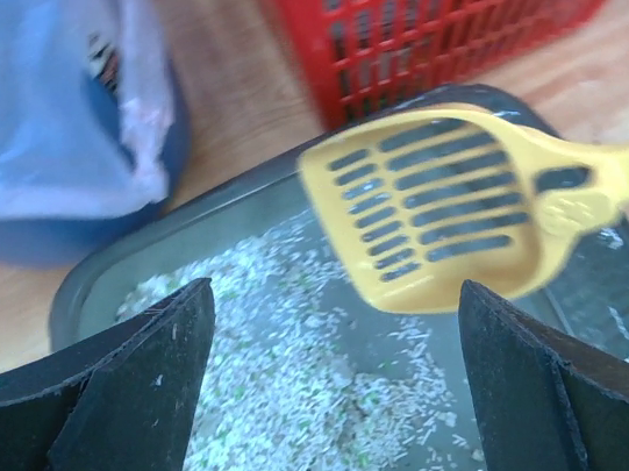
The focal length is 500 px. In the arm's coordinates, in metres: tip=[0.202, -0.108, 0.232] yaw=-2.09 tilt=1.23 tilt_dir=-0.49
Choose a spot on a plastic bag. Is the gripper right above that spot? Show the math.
Plastic bag: at (7, 107)
Going straight down, the gripper lands at: (360, 354)
Error right in the image ≈ -0.113 m
Error up in the image ≈ 0.063 m
Image right, in the arm's axes = (cos(yaw), sin(yaw)) = (cos(-2.09), sin(-2.09)) = (-0.496, -0.868)
Image up, in the arm's axes = (-sin(yaw), cos(yaw)) = (0.868, -0.496)
Move = error right × image right + error up × image up = -0.113 × (-0.496, -0.868) + 0.063 × (0.868, -0.496) = (0.111, 0.067) m
New position = tip + move = (0.202, -0.108) + (0.111, 0.067) = (0.313, -0.041) m
Distance to move = √(0.111² + 0.067²) = 0.130 m
Lined up (within 0.02 m)? 0.130 ≥ 0.02, so no
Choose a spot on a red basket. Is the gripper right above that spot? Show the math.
Red basket: at (401, 16)
Going straight down, the gripper lands at: (360, 354)
Error right in the image ≈ 0.029 m
Error up in the image ≈ 0.172 m
Image right, in the arm's axes = (cos(yaw), sin(yaw)) = (cos(-2.09), sin(-2.09)) = (-0.496, -0.868)
Image up, in the arm's axes = (-sin(yaw), cos(yaw)) = (0.868, -0.496)
Move = error right × image right + error up × image up = 0.029 × (-0.496, -0.868) + 0.172 × (0.868, -0.496) = (0.135, -0.110) m
New position = tip + move = (0.202, -0.108) + (0.135, -0.110) = (0.337, -0.218) m
Distance to move = √(0.135² + (-0.110)²) = 0.174 m
Lined up (within 0.02 m)? 0.174 ≥ 0.02, so no
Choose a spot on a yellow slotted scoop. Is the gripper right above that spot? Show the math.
Yellow slotted scoop: at (438, 218)
Going straight down, the gripper lands at: (360, 354)
Error right in the image ≈ 0.042 m
Error up in the image ≈ 0.049 m
Image right, in the arm's axes = (cos(yaw), sin(yaw)) = (cos(-2.09), sin(-2.09)) = (-0.496, -0.868)
Image up, in the arm's axes = (-sin(yaw), cos(yaw)) = (0.868, -0.496)
Move = error right × image right + error up × image up = 0.042 × (-0.496, -0.868) + 0.049 × (0.868, -0.496) = (0.022, -0.061) m
New position = tip + move = (0.202, -0.108) + (0.022, -0.061) = (0.224, -0.169) m
Distance to move = √(0.022² + (-0.061)²) = 0.065 m
Lined up (within 0.02 m)? 0.065 ≥ 0.02, so no
